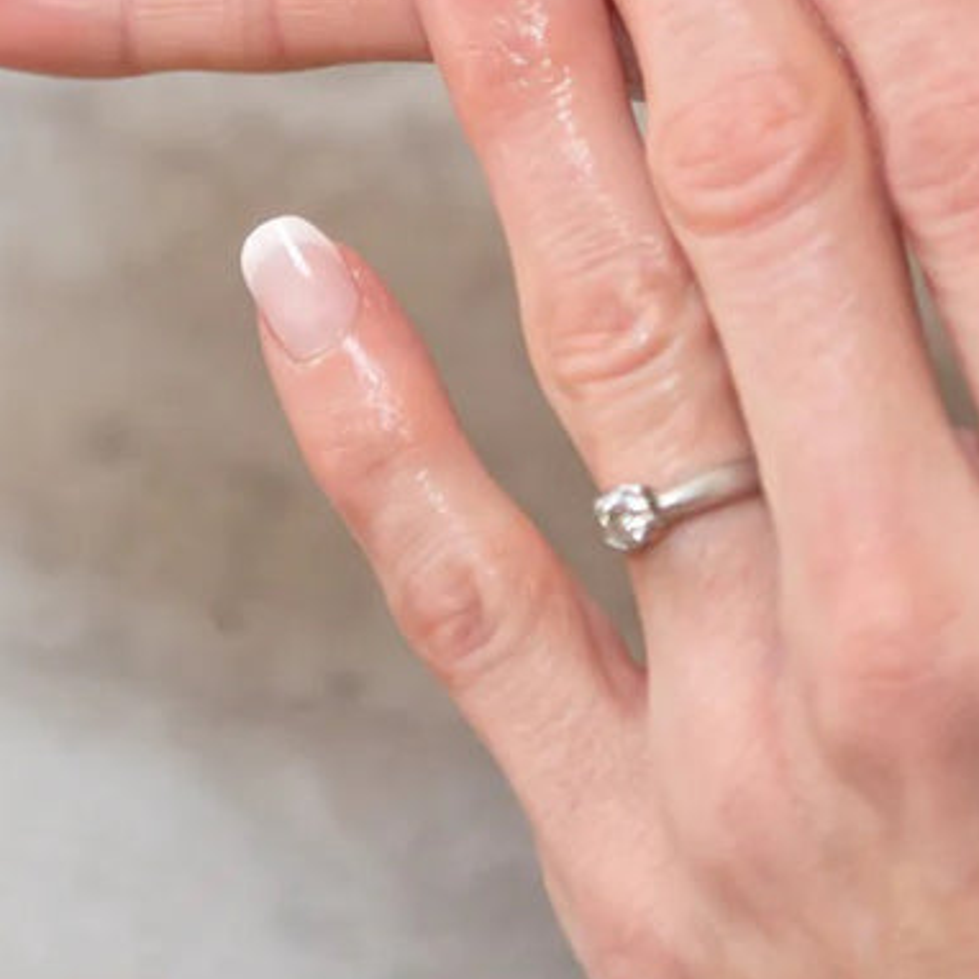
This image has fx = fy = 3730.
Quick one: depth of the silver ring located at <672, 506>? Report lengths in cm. 37 cm
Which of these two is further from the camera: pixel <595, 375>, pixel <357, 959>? pixel <357, 959>
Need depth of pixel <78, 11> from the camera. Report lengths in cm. 42 cm
